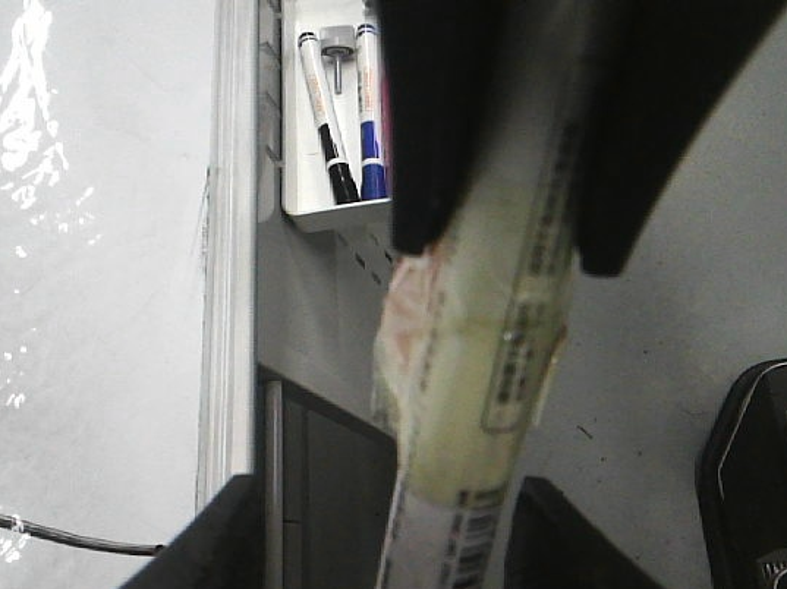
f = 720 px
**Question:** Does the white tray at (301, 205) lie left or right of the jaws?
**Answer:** Left!

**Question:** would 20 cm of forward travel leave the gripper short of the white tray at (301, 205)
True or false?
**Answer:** true

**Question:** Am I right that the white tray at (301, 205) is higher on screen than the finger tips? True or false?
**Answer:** True

